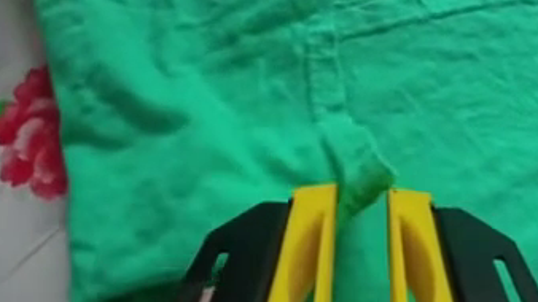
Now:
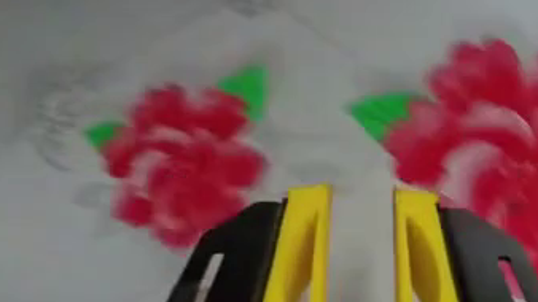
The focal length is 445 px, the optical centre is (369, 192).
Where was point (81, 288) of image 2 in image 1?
out of view
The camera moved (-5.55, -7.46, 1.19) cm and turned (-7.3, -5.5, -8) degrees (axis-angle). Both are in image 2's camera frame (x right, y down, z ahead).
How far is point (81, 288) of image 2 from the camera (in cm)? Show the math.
Match in image 1: out of view, so can't triangulate
Depth ~ 20.1 cm
